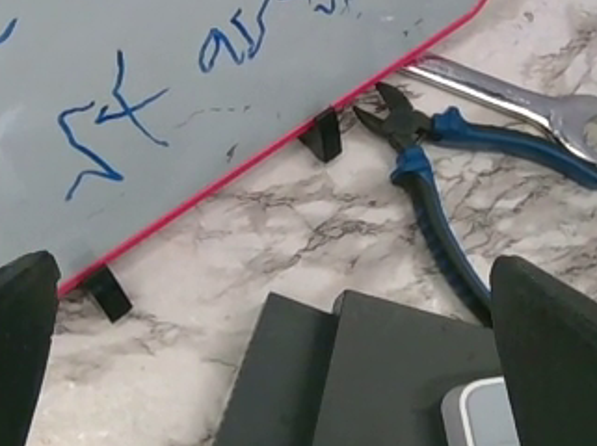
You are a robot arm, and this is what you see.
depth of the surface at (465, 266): 15.1 inches.
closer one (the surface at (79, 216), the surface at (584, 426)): The surface at (584, 426).
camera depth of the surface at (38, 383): 5.6 inches.
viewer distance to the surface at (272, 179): 15.8 inches.
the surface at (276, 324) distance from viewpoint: 13.7 inches.
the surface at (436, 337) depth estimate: 13.2 inches.
